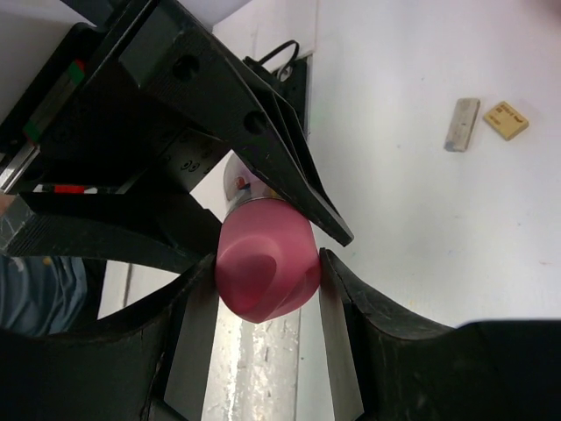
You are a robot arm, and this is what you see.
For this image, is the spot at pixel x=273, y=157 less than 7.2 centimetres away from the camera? No.
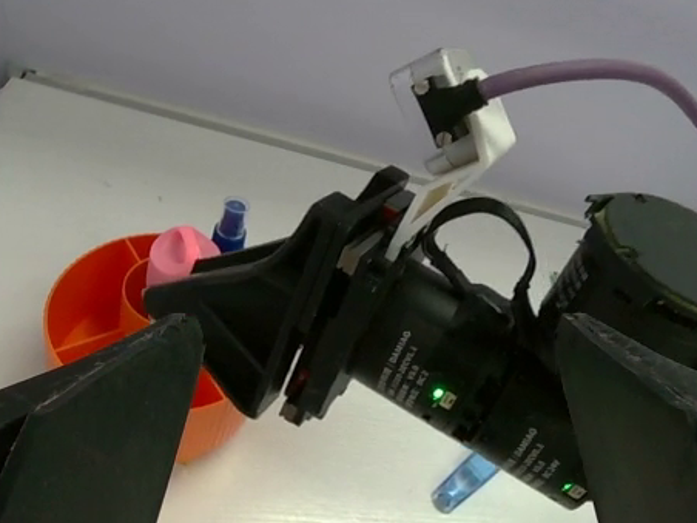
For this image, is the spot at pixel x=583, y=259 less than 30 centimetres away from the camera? Yes.
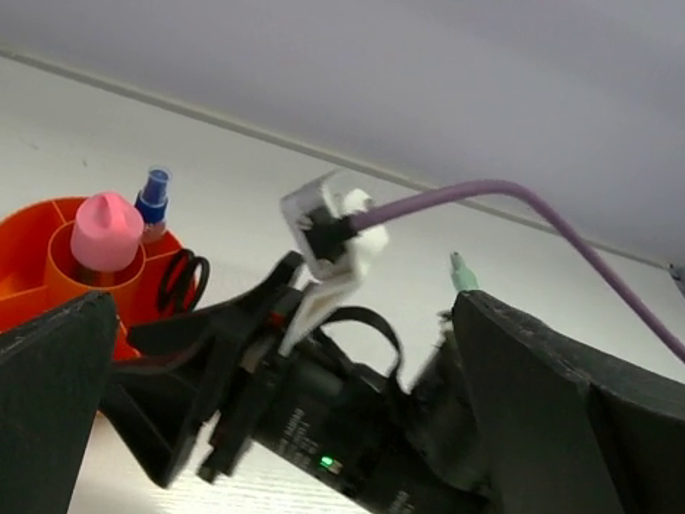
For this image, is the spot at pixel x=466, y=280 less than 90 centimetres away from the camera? Yes.
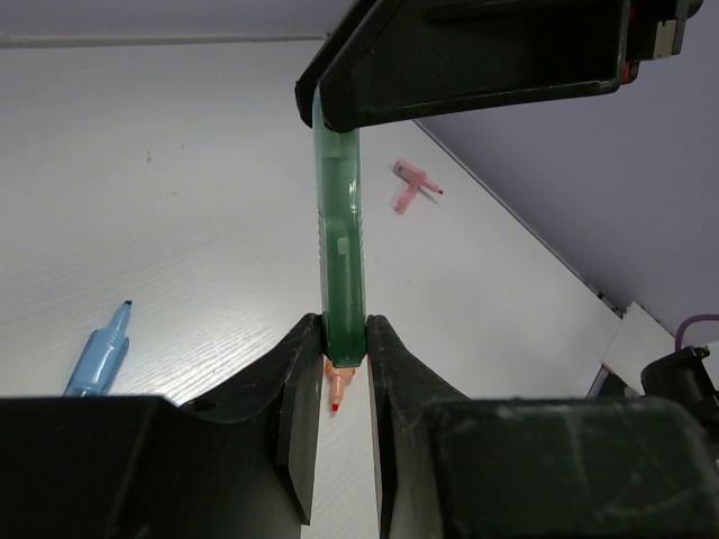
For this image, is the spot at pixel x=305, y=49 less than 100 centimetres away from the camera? Yes.
